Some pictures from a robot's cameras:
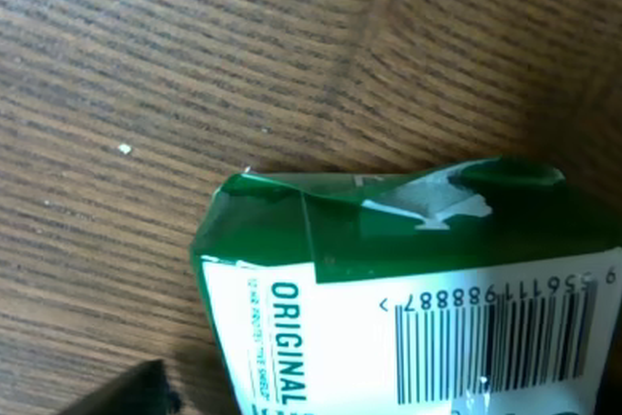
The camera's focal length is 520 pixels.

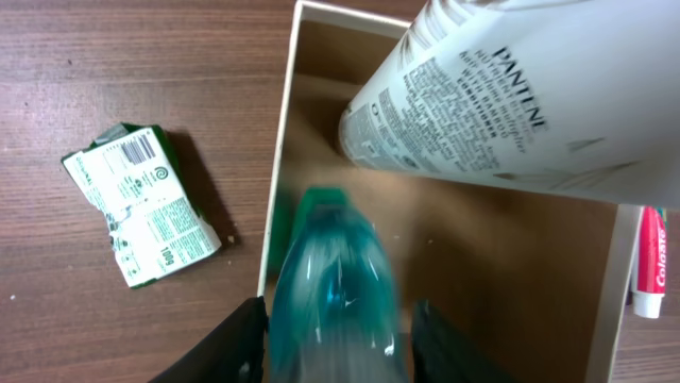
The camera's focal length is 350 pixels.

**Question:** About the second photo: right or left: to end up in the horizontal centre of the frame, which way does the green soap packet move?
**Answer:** right

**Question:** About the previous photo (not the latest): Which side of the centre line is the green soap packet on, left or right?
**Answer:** right

